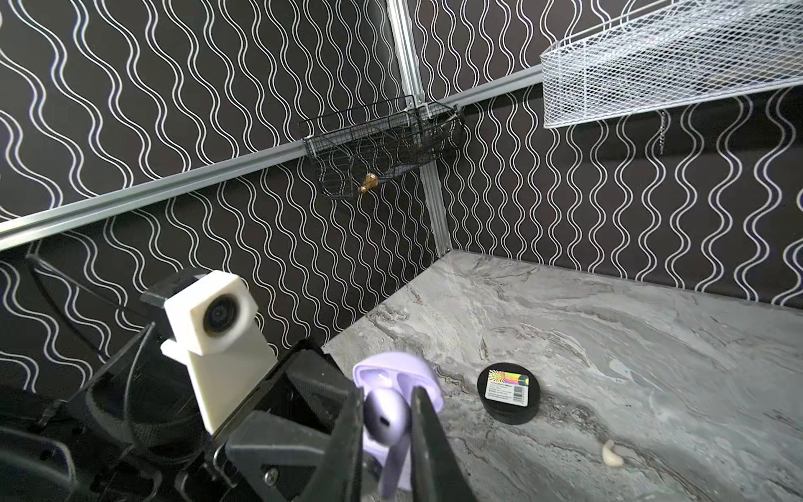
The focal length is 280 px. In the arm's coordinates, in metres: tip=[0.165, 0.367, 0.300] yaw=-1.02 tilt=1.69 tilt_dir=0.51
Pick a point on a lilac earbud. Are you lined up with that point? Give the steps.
Lilac earbud: pixel (384, 418)
Spot straight below the gripper: (391, 405)
Gap right in the image ≈ -0.001 m
Gap up in the image ≈ -0.008 m
Image right, in the arm's axes = (cos(yaw), sin(yaw)) = (cos(-1.02), sin(-1.02)) = (0.523, -0.852)
Image up, in the arm's axes = (-sin(yaw), cos(yaw)) = (0.852, 0.523)
Move = gap right × image right + gap up × image up = -0.001 × (0.523, -0.852) + (-0.008) × (0.852, 0.523) = (-0.007, -0.003) m
Goal = tip + move = (0.165, 0.367) + (-0.007, -0.003) = (0.158, 0.364) m
Length of the move = √((-0.007)² + (-0.003)²) = 0.008 m
Lined up (within 0.02 m)? 0.008 < 0.02, so yes
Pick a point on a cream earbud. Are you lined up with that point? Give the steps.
Cream earbud: pixel (613, 459)
Spot straight below the gripper: (391, 405)
Gap right in the image ≈ 0.175 m
Gap up in the image ≈ 0.144 m, after correcting for the viewing angle (in raw pixels, the point is below the landing spot)
Image right, in the arm's axes = (cos(yaw), sin(yaw)) = (cos(-1.02), sin(-1.02)) = (0.523, -0.852)
Image up, in the arm's axes = (-sin(yaw), cos(yaw)) = (0.852, 0.523)
Move = gap right × image right + gap up × image up = 0.175 × (0.523, -0.852) + 0.144 × (0.852, 0.523) = (0.214, -0.074) m
Goal = tip + move = (0.165, 0.367) + (0.214, -0.074) = (0.379, 0.293) m
Length of the move = √(0.214² + (-0.074)²) = 0.226 m
Lined up (within 0.02 m)? 0.226 ≥ 0.02, so no
